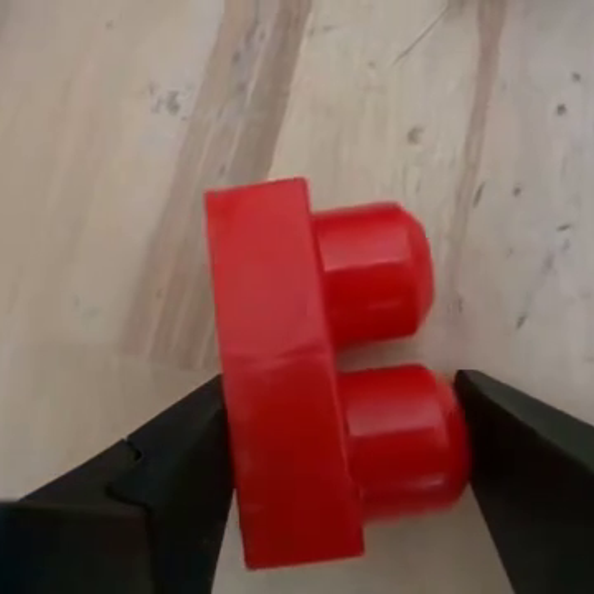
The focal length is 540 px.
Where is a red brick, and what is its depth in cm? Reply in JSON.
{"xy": [319, 372], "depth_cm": 8.5}
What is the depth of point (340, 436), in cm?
8.3
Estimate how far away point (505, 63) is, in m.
0.12
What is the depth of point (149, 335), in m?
0.12
